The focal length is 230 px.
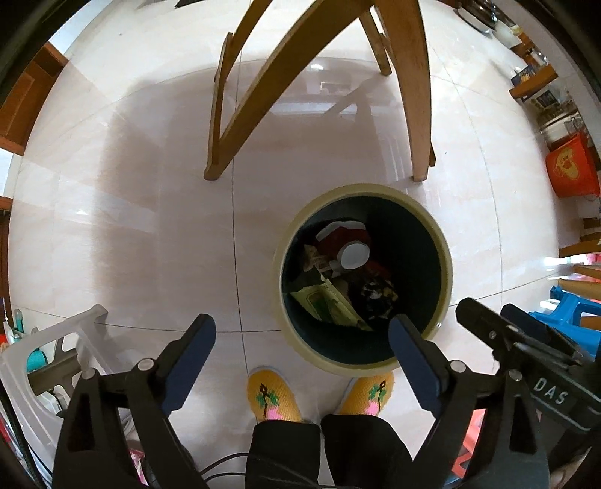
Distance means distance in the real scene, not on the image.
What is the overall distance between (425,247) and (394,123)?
416 mm

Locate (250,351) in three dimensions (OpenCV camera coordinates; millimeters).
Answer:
(-112, 220, 485)

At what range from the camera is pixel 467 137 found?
1.705 feet

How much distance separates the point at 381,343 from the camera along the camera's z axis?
0.307 meters

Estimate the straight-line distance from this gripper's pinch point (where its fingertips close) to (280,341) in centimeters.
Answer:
39.3

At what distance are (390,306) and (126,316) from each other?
2.074 ft

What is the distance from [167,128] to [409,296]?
0.695 m

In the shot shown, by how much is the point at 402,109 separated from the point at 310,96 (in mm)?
263

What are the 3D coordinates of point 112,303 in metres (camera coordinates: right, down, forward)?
(-0.521, 0.135, 0.474)

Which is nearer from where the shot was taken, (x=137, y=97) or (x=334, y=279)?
(x=334, y=279)

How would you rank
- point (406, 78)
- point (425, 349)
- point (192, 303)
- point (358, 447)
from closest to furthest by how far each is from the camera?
1. point (425, 349)
2. point (406, 78)
3. point (358, 447)
4. point (192, 303)

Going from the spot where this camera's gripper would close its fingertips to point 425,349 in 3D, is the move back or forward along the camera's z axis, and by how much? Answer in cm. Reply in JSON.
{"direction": "back", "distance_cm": 5.4}

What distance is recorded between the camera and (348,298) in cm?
37.5

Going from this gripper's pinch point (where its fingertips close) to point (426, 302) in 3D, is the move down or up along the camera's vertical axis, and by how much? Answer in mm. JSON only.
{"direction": "down", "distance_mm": 32}

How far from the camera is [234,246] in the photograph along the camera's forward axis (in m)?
0.491

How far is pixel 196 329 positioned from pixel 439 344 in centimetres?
60.3

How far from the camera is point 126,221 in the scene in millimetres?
482

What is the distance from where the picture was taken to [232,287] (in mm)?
489

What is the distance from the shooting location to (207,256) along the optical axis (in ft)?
1.602

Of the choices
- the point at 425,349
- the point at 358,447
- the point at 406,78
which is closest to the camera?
the point at 425,349

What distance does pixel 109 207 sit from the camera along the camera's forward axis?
48.0 centimetres

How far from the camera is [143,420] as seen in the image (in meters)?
0.045

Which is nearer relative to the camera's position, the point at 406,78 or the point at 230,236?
the point at 406,78

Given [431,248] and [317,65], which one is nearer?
[431,248]

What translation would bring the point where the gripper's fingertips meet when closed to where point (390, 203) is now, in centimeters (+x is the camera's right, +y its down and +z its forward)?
(11.8, -10.2, 14.8)

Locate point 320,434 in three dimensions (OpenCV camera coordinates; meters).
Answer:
(0.050, 0.432, 0.433)

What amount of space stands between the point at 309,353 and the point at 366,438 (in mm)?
281
